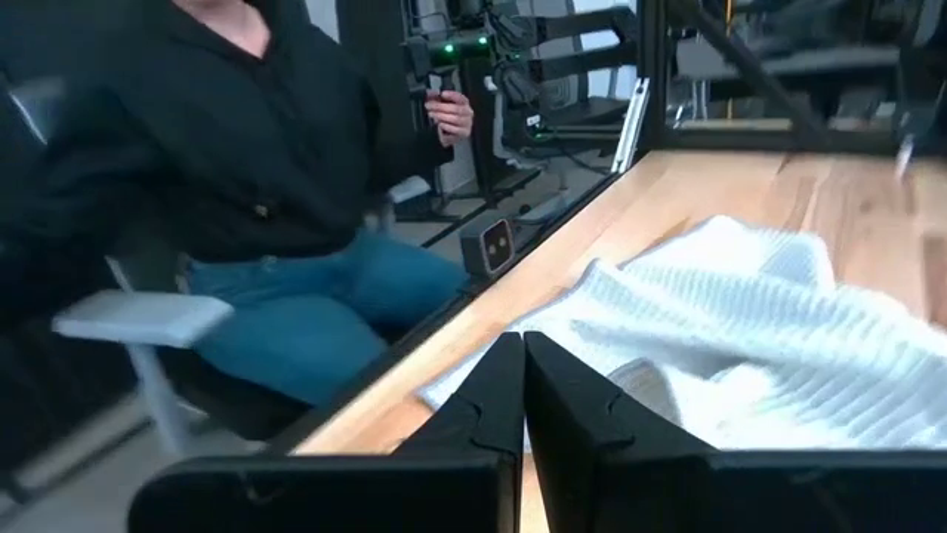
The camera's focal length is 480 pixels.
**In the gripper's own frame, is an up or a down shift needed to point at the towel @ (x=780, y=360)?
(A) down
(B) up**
A

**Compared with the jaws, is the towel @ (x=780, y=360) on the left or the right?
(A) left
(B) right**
B

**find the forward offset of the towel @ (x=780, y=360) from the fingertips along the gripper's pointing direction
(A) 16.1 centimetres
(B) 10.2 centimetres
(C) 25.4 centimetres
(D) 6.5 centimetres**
A

